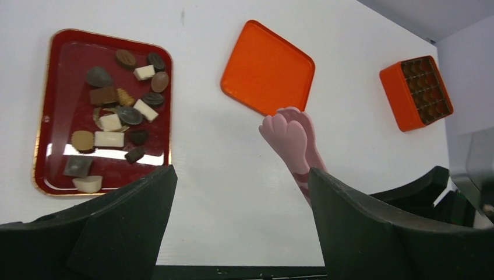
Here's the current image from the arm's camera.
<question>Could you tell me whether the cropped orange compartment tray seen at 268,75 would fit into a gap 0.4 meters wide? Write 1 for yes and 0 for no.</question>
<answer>1</answer>
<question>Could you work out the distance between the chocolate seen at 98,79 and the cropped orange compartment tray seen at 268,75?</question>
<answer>30.5 centimeters</answer>
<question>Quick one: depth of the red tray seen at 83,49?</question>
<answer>37.8 centimeters</answer>
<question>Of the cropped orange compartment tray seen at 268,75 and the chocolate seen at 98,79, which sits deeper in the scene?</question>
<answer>the cropped orange compartment tray</answer>
